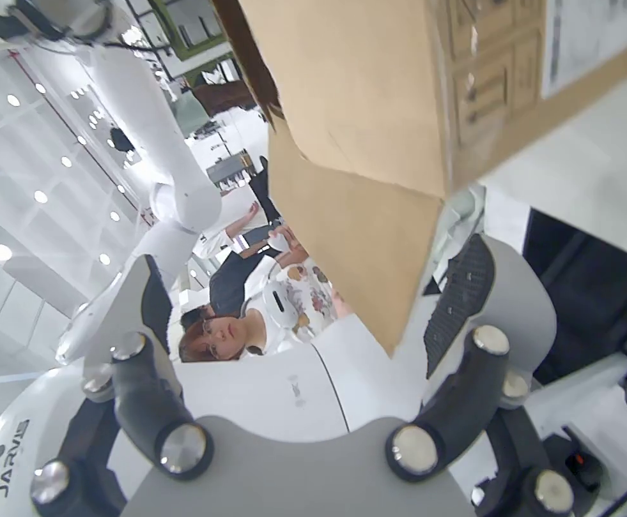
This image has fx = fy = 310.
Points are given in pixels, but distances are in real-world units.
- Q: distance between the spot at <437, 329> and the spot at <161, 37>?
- 2008 mm
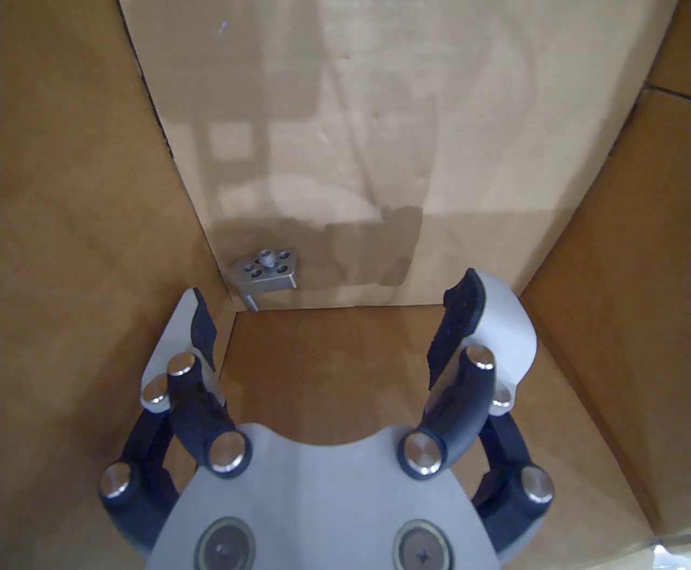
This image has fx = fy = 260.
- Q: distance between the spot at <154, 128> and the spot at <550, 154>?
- 182 mm
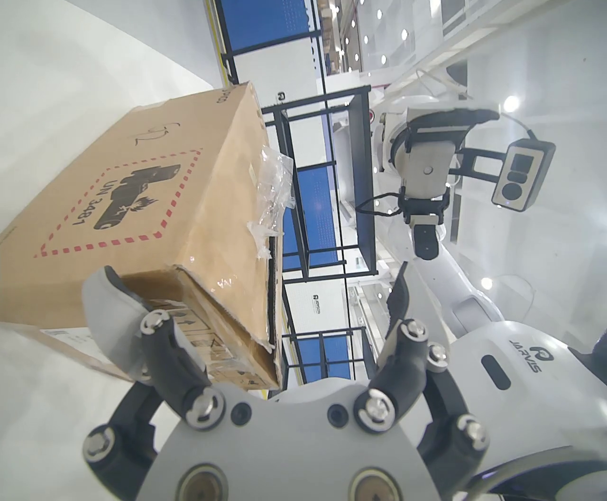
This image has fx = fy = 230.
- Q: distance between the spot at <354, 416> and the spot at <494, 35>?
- 5358 mm
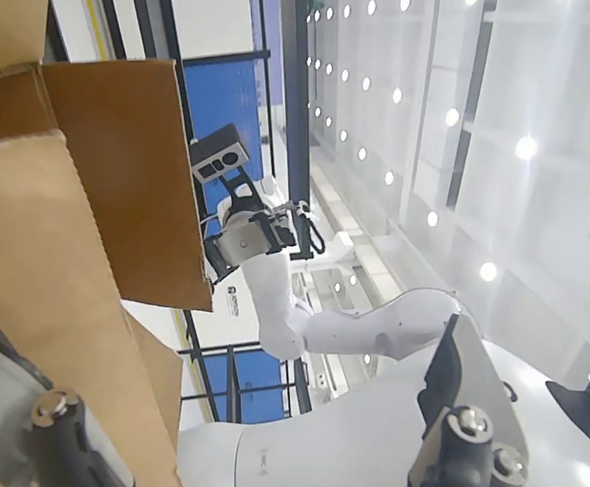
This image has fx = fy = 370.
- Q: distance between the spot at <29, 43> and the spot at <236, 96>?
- 2749 mm
